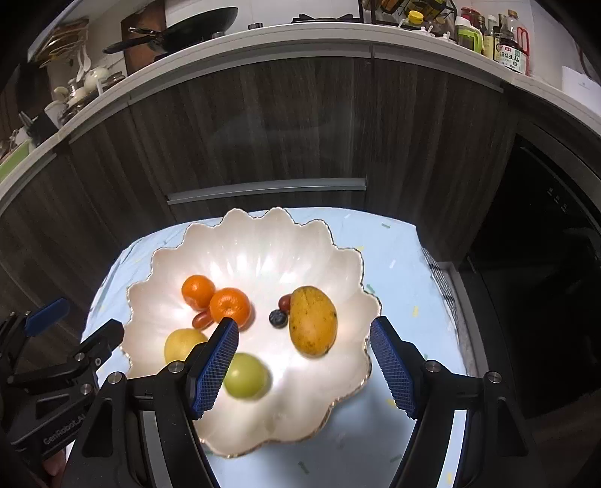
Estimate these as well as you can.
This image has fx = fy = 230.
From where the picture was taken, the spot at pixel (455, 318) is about 0.235 m away.
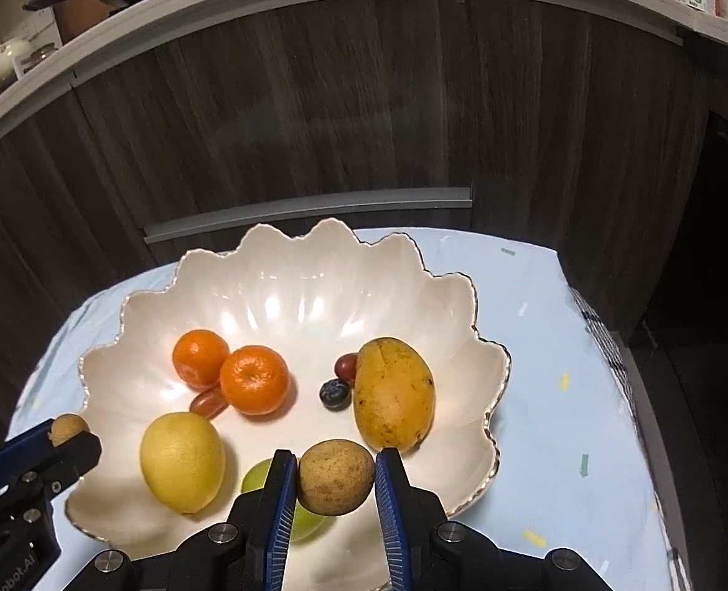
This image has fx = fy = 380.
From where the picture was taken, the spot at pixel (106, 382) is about 0.229 m away.
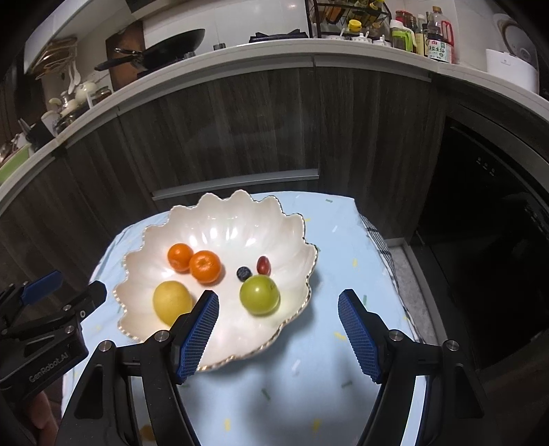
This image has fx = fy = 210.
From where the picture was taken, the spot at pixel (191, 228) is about 0.347 m away.
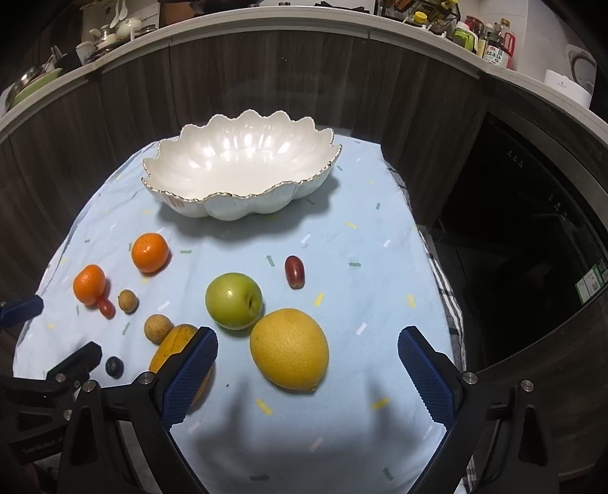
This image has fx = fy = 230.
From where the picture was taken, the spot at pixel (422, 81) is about 0.454 m away.
